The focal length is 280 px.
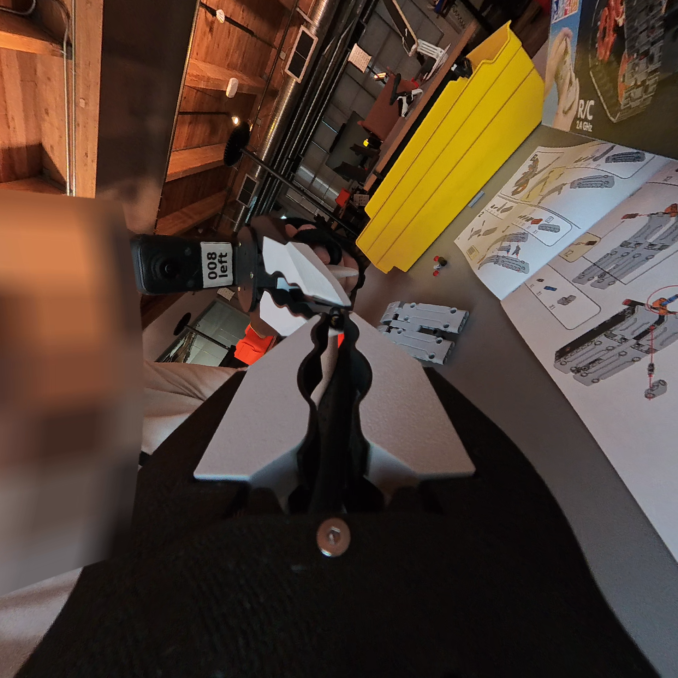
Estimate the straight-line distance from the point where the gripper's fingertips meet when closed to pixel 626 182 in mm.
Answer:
207

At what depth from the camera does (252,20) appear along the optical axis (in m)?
4.562

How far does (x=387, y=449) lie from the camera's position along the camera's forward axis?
69 mm

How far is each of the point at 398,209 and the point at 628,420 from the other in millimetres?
368

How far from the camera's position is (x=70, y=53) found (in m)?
2.243

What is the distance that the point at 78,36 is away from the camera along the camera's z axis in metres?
2.181

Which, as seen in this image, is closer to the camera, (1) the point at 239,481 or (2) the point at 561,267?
(1) the point at 239,481

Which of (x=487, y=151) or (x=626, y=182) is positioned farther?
(x=487, y=151)

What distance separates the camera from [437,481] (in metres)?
0.063

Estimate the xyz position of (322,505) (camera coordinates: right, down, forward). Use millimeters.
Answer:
(-16, 160, 273)

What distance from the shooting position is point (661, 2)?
123mm

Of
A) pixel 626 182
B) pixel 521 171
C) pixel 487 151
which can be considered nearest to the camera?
pixel 626 182

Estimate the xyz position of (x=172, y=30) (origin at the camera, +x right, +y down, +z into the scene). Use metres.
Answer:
(-1.308, -2.432, 2.240)

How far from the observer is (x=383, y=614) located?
4.2cm

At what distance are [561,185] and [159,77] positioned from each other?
3516 millimetres

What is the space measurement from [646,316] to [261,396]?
7.09 inches

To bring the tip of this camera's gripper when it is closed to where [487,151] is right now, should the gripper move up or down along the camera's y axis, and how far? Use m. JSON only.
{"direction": "up", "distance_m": 0.226}

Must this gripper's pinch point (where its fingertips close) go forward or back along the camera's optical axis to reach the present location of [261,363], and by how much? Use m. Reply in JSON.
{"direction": "back", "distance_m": 0.055}

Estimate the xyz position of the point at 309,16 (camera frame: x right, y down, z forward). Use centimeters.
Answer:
(-52.3, -565.4, 498.6)

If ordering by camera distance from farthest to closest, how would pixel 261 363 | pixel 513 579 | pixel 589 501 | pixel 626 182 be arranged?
pixel 626 182 → pixel 589 501 → pixel 261 363 → pixel 513 579

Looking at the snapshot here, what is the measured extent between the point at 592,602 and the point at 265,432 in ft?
0.226

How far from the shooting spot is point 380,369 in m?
0.095

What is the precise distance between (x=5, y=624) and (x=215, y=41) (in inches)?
242.02

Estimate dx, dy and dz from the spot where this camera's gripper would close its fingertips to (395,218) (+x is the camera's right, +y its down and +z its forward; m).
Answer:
(0.085, -0.165, 0.267)

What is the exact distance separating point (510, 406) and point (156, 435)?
398 mm

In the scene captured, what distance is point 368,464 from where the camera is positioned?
2.82 inches

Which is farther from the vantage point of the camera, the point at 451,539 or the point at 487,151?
the point at 487,151
